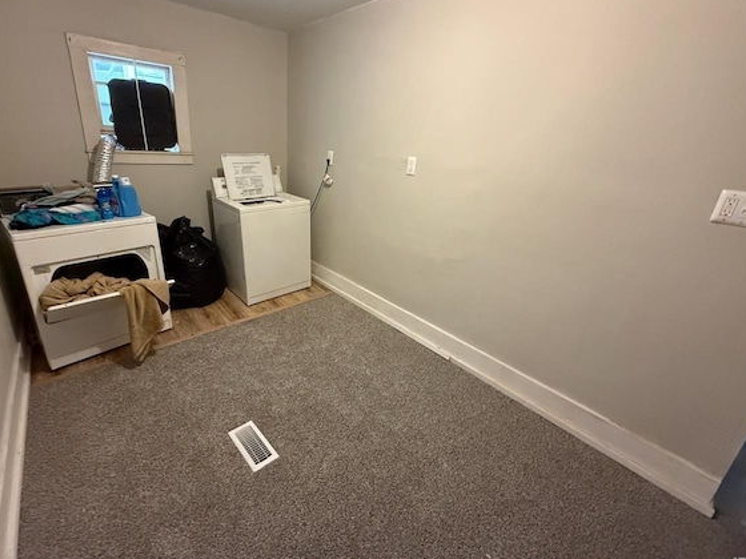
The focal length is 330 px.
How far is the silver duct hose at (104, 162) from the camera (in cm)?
217.8
